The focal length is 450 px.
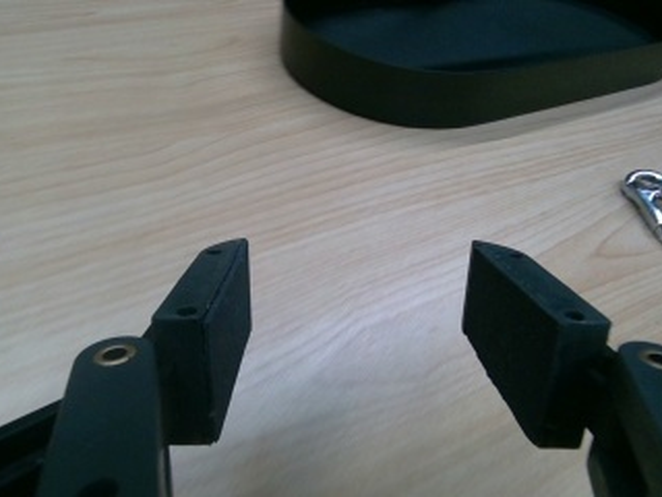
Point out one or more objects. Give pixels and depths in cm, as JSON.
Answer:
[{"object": "tray wall", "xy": [458, 88], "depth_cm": 21.9}]

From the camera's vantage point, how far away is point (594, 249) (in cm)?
18.7

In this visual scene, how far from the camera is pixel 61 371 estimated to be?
0.129 m

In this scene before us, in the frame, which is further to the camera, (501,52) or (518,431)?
(501,52)

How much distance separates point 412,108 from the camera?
0.734ft

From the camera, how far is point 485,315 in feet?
0.309

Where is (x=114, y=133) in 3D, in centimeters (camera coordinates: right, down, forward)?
(-10.0, -5.3, 20.4)

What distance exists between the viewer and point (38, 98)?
0.216 metres

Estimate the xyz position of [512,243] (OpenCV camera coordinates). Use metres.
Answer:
(0.074, -0.002, 0.185)

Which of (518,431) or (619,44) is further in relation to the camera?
(619,44)

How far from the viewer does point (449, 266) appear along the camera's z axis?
6.82 inches

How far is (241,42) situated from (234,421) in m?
0.232

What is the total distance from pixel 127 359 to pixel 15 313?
0.103 meters

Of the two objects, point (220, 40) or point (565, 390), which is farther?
point (220, 40)

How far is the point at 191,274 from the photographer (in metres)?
0.084

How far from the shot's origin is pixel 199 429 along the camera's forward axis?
2.88 inches

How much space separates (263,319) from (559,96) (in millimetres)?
216
